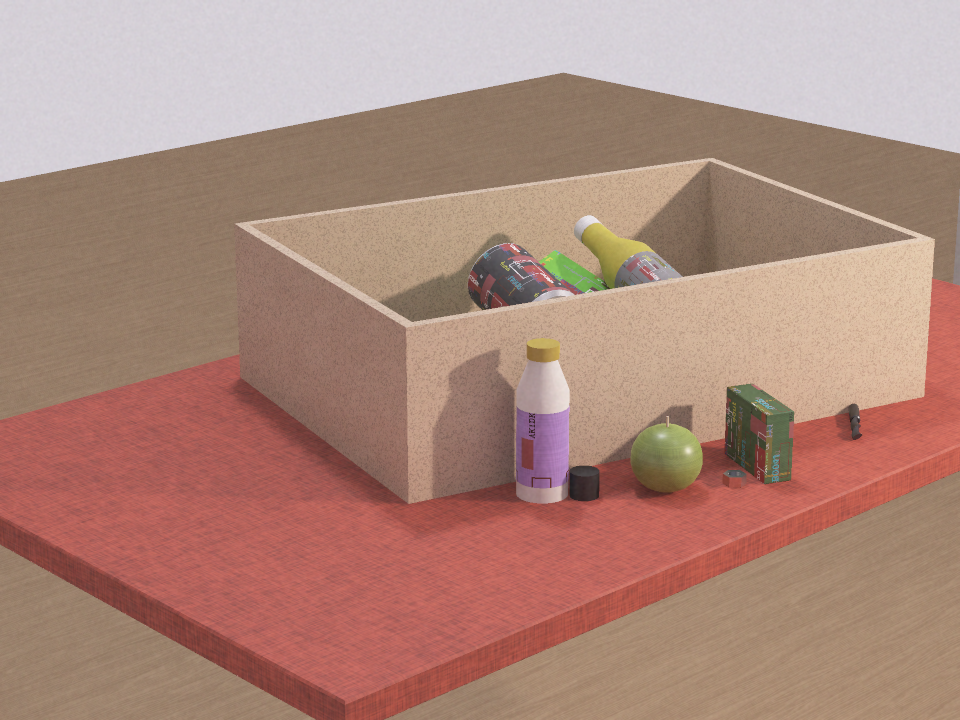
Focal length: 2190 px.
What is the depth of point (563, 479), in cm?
200.7
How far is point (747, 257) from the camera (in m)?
2.499
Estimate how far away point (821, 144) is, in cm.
744.2
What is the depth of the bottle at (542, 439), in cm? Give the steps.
Physical size ≈ 15.2 cm
Edges: (542, 338), (542, 502)
Size in the image = 502 − 338 = 164 px
Distance from the camera = focal length × physical size ÷ size in the image = 2190 × 15.2 ÷ 164 = 203.0 cm
